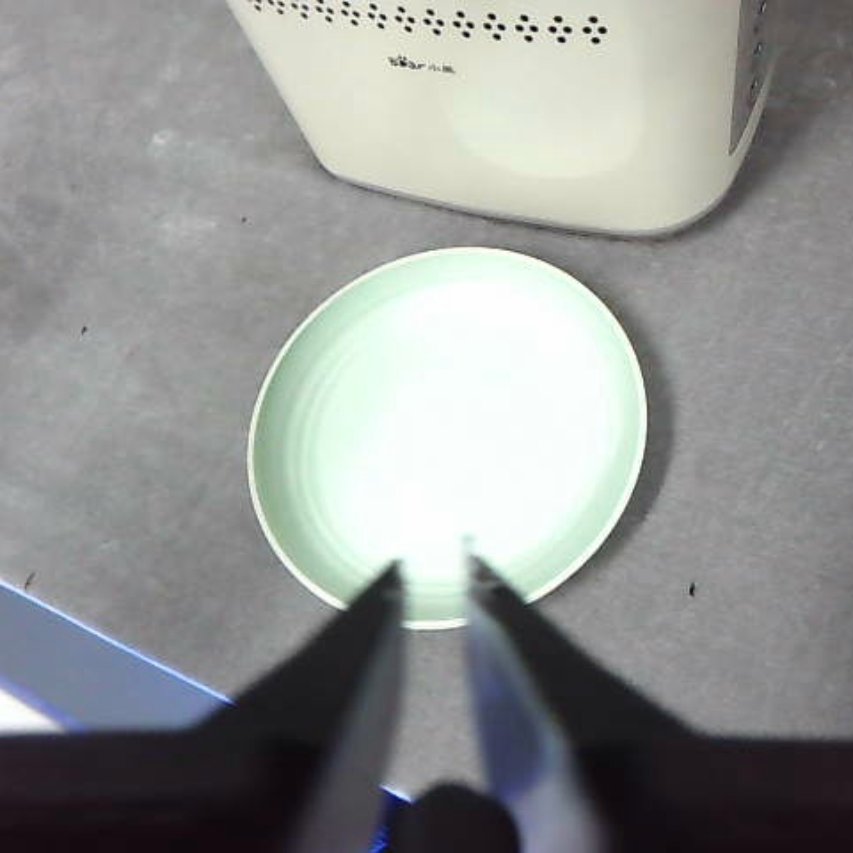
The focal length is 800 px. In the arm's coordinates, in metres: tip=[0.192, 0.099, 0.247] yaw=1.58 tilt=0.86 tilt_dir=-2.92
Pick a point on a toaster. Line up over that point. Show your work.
Toaster: pixel (585, 114)
Going straight down, the gripper lands at: (562, 734)
Offset right in the picture: about 0.032 m
Offset up in the picture: about 0.234 m
Picture right, in the arm's axes = (cos(yaw), sin(yaw)) = (cos(1.58), sin(1.58)) = (-0.009, 1.000)
Picture up, in the arm's axes = (-sin(yaw), cos(yaw)) = (-1.000, -0.009)
Move = offset right * picture right + offset up * picture up = 0.032 * (-0.009, 1.000) + 0.234 * (-1.000, -0.009) = (-0.234, 0.030) m
New position = tip + move = (0.192, 0.099) + (-0.234, 0.030) = (-0.042, 0.129) m
Distance to move = sqrt((-0.234)^2 + 0.030^2) = 0.236 m
Lined up before moving (within 0.02 m)? 0.236 >= 0.02, so no
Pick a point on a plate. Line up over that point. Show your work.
Plate: pixel (450, 413)
Going straight down, the gripper lands at: (562, 734)
Offset right in the picture: about -0.048 m
Offset up in the picture: about 0.153 m
Picture right, in the arm's axes = (cos(yaw), sin(yaw)) = (cos(1.58), sin(1.58)) = (-0.009, 1.000)
Picture up, in the arm's axes = (-sin(yaw), cos(yaw)) = (-1.000, -0.009)
Move = offset right * picture right + offset up * picture up = -0.048 * (-0.009, 1.000) + 0.153 * (-1.000, -0.009) = (-0.153, -0.049) m
New position = tip + move = (0.192, 0.099) + (-0.153, -0.049) = (0.039, 0.050) m
Distance to move = sqrt((-0.153)^2 + (-0.049)^2) = 0.161 m
Lined up before moving (within 0.02 m)? 0.161 >= 0.02, so no
